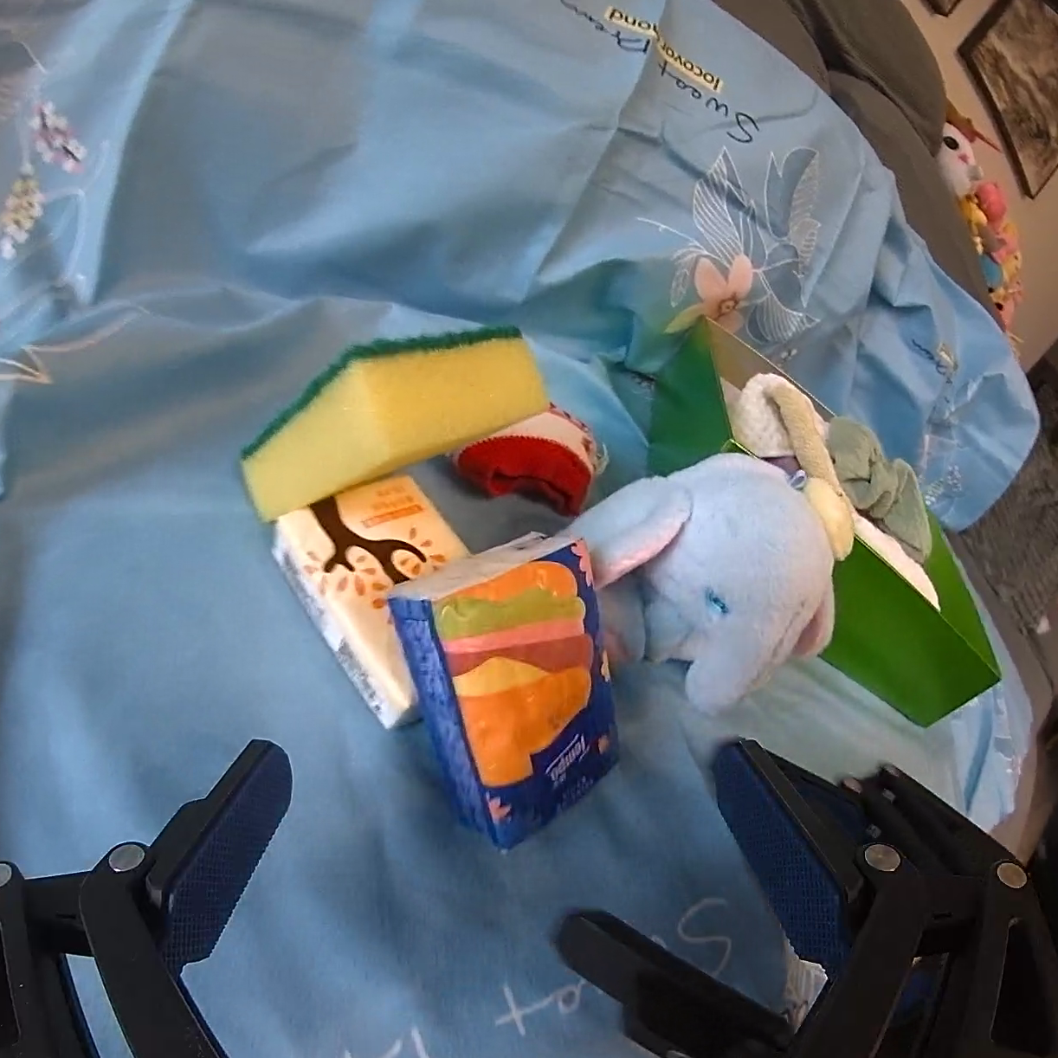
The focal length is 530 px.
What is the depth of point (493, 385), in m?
0.135
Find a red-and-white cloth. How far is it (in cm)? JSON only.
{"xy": [528, 467], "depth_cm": 22.0}
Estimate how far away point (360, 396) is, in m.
0.109
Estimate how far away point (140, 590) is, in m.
0.142
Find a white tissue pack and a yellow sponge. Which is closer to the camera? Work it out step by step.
White tissue pack: pixel (362, 590), depth ≈ 15.2 cm
Yellow sponge: pixel (397, 416), depth ≈ 11.5 cm
Compare the depths: 11.5 < 15.2
Answer: yellow sponge
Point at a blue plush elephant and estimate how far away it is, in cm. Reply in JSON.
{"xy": [734, 570], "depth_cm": 14.4}
